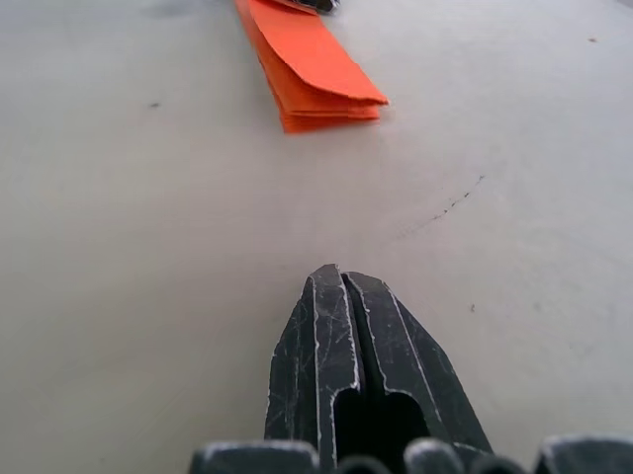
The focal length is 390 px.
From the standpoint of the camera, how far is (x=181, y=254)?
0.113 metres

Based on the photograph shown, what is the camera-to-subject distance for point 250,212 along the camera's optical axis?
0.125 meters

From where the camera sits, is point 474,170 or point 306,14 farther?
point 306,14

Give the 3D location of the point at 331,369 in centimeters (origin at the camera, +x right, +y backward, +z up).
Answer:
(0.2, -6.1, -2.1)

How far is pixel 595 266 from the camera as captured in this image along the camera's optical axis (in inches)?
4.68

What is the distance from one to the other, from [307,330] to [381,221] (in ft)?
0.202

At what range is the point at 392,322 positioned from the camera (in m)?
0.070

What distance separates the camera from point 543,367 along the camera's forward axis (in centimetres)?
9.7

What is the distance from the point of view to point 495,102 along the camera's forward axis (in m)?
0.169

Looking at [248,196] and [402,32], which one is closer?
[248,196]

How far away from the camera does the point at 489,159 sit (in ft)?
0.467

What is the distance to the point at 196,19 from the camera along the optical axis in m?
0.185

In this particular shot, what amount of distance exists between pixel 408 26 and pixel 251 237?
151mm

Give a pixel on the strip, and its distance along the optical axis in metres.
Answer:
(312, 63), 0.153 metres

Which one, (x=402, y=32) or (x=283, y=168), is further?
(x=402, y=32)

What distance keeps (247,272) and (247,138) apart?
58 mm

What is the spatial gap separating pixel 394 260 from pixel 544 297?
44mm

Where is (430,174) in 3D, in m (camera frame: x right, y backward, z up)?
(0.040, -0.136, 0.021)
